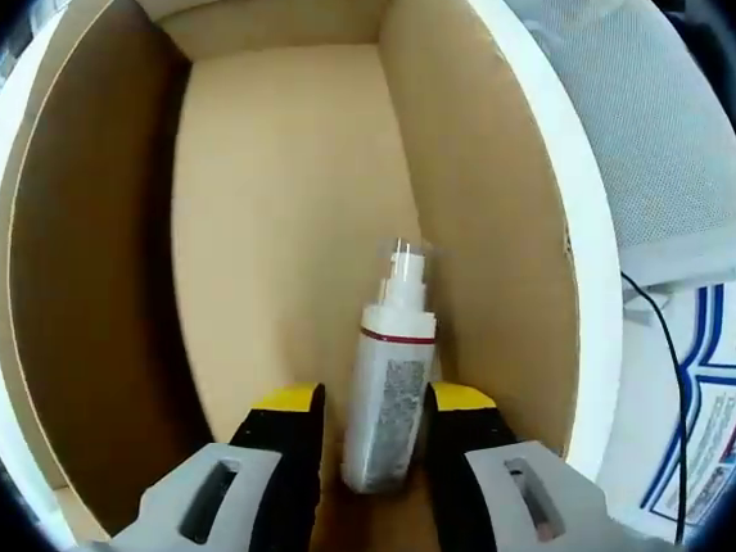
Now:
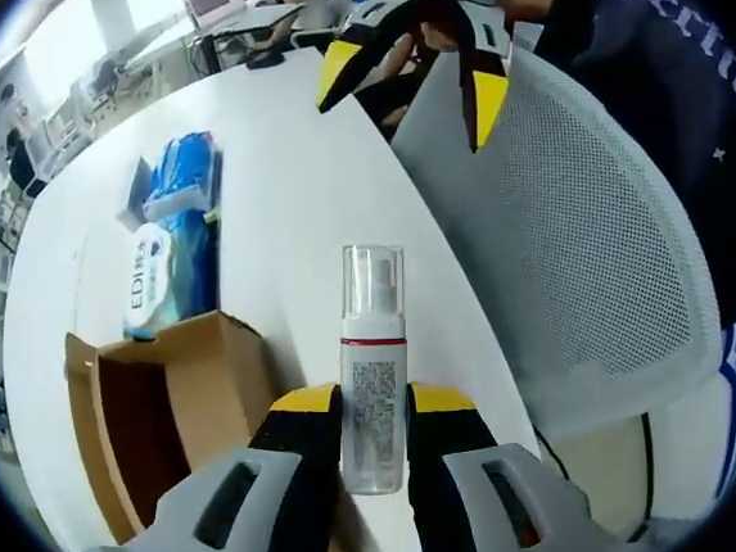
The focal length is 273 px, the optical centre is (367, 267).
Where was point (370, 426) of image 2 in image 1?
moved
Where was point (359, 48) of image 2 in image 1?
moved
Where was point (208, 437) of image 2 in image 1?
[236, 150]
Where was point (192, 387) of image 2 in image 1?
[234, 80]
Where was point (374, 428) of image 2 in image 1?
moved
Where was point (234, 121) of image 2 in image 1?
out of view
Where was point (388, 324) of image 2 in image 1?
moved
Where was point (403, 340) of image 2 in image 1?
moved
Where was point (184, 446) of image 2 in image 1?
[174, 176]
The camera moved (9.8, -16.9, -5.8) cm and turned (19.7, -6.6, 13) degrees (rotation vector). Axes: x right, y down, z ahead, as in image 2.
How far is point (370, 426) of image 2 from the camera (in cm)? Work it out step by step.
Same point in image 1: it moved, so can't triangulate
Estimated depth ≈ 9.7 cm
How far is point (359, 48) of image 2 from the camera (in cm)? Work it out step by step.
Same point in image 1: it moved, so can't triangulate
Estimated depth ≈ 11.7 cm
